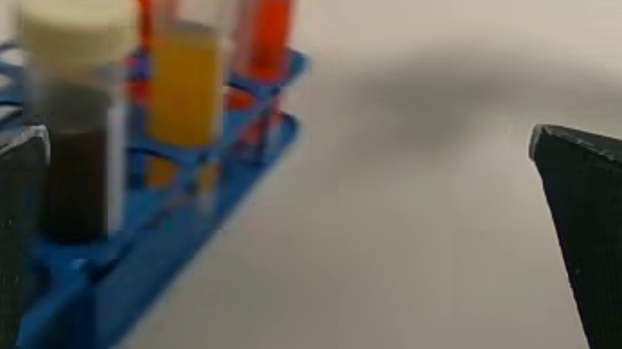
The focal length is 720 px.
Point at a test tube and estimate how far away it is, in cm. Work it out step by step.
Position in the image: (76, 27)
Edges: (27, 113), (124, 113)
Span in the image = 124 − 27 = 97 px
True span ≈ 3.1 cm
Distance from the camera = focal length × true span ÷ span in the image = 720 × 3.1 ÷ 97 = 23.0 cm
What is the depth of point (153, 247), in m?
0.253
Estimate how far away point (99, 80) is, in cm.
21.9
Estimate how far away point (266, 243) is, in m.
0.291
